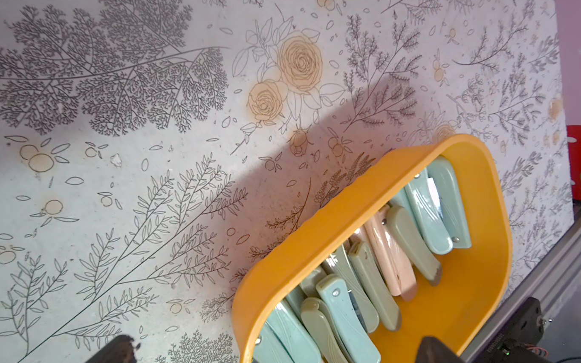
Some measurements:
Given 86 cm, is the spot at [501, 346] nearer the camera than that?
yes

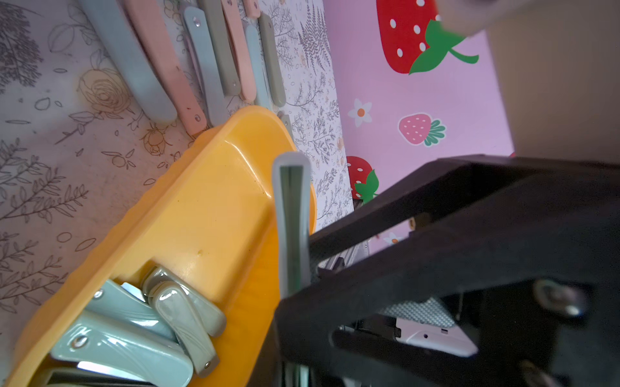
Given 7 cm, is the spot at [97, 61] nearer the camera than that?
no

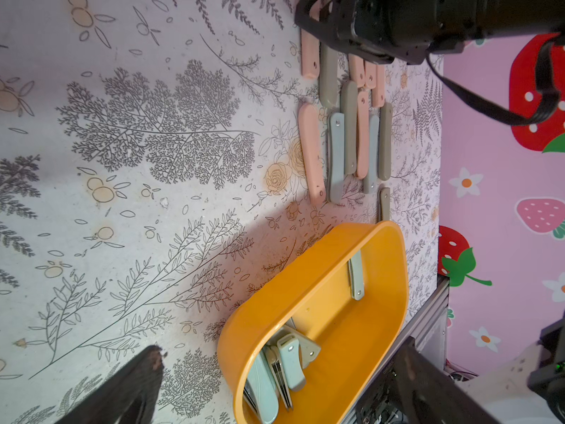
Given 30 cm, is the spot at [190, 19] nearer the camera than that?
yes

